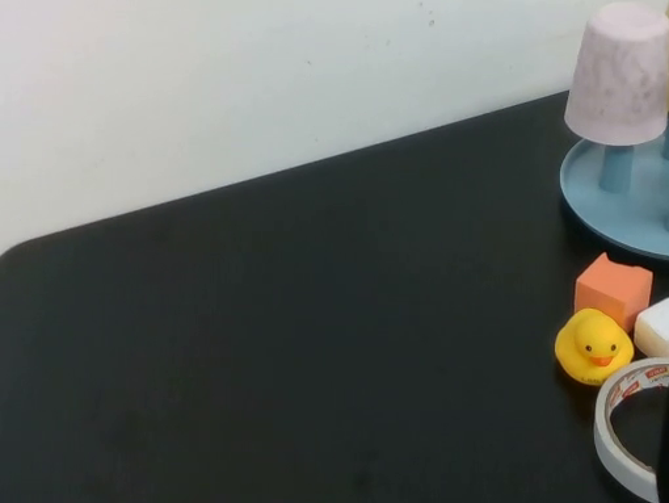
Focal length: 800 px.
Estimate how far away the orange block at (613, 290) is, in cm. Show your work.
Physical size ~ 4.9 cm
Opposite edges: (579, 278), (649, 304)
Size in the image = sqrt((649 - 579)**2 + (304 - 278)**2) = 75 px
Distance from the camera = focal length * physical size / size in the image = 800 * 4.9 / 75 = 52.3 cm
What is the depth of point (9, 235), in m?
0.65
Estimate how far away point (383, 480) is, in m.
0.45
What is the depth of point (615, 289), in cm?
52.2
